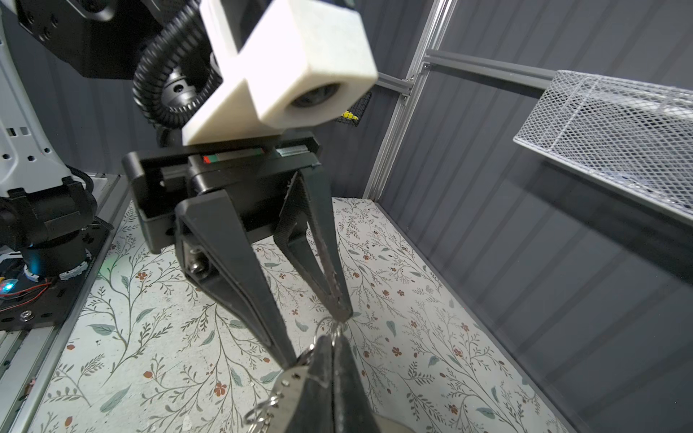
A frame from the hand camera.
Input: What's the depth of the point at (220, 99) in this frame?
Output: about 8.7 centimetres
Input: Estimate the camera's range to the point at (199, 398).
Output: about 30.7 centimetres
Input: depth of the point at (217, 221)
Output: about 10.5 centimetres
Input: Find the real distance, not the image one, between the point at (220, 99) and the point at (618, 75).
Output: about 60.6 centimetres
